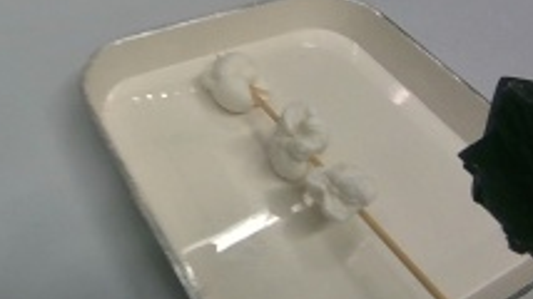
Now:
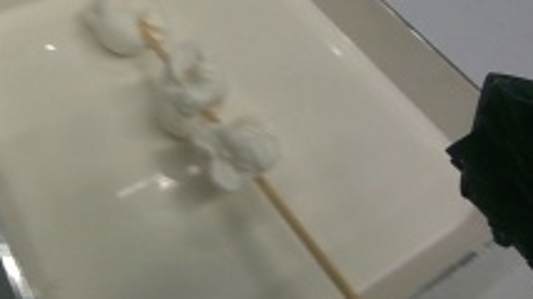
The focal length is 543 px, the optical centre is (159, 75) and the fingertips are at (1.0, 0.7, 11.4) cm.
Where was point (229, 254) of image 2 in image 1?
[339, 274]
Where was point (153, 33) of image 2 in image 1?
[260, 95]
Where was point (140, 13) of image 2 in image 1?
[250, 79]
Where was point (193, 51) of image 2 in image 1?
[302, 108]
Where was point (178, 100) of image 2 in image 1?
[292, 148]
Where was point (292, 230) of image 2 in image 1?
[394, 254]
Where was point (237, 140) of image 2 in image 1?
[344, 180]
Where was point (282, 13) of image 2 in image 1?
[363, 79]
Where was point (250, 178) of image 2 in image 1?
[355, 210]
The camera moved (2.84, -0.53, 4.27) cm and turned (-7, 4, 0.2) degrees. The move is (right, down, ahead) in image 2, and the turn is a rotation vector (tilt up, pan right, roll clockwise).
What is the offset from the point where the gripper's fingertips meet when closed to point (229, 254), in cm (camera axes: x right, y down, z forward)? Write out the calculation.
Same point in image 1: (339, 274)
Lens distortion: small
Without the rotation = (339, 274) rotated by (7, -4, -0.2) degrees = (293, 198)
Parallax in x = 293 − 229 = 64 px
Pixels from centre = 293 − 159 = 134 px
Depth = (focal length × move right − pixels from centre × move ahead) ÷ parallax = (543 × 2.84 − 134 × 4.27) ÷ 64 = (1542.12 − 572.18) ÷ 64 = 969.94 ÷ 64 = 15.2 cm
Right of the camera = (x − centre x) × depth ÷ focal length = (229 − 159) × 15.2 ÷ 543 = 2.0 cm
Down from the camera = (y − centre y) × depth ÷ focal length = (254 − 75) × 15.2 ÷ 543 = 5.0 cm
From the fingertips = (right, down, depth) − fingertips = (2.0, 5.0, 15.2) − (1.0, 0.7, 11.4) = (1.0, 4.3, 3.8) cm
Between the fingers? no
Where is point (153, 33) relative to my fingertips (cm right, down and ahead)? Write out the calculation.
Same point in image 1: (260, 95)
Lens distortion: small
Without the rotation = (260, 95) rotated by (7, -4, -0.2) degrees = (221, 28)
Parallax in x = 221 − 153 = 68 px
Pixels from centre = 221 − 159 = 62 px
Depth = (focal length × move right − pixels from centre × move ahead) ÷ parallax = (543 × 2.84 − 62 × 4.27) ÷ 68 = (1542.12 − 264.74) ÷ 68 = 1277.38 ÷ 68 = 18.8 cm
Right of the camera = (x − centre x) × depth ÷ focal length = (153 − 159) × 18.8 ÷ 543 = -0.2 cm
Down from the camera = (y − centre y) × depth ÷ focal length = (33 − 75) × 18.8 ÷ 543 = -1.5 cm
From the fingertips = (right, down, depth) − fingertips = (-0.2, -1.5, 18.8) − (1.0, 0.7, 11.4) = (-1.2, -2.2, 7.4) cm
Between the fingers? no
